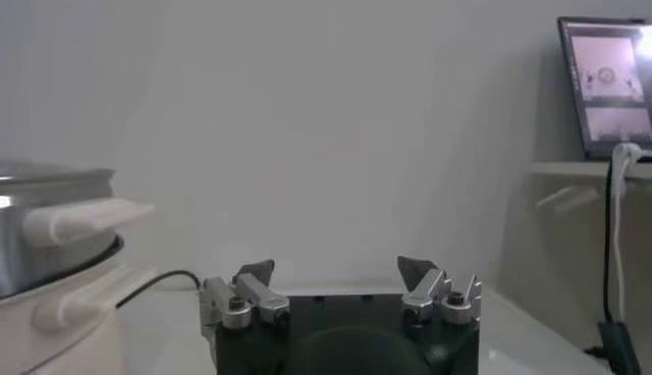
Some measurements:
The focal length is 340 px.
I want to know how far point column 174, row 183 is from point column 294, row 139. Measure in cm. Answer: Roughly 22 cm in a straight line.
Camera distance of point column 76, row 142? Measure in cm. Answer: Roughly 55 cm.
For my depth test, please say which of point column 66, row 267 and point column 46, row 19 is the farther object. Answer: I'd go with point column 46, row 19.
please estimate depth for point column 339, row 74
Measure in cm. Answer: Its depth is about 57 cm.
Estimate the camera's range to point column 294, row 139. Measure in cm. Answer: 57 cm or so.
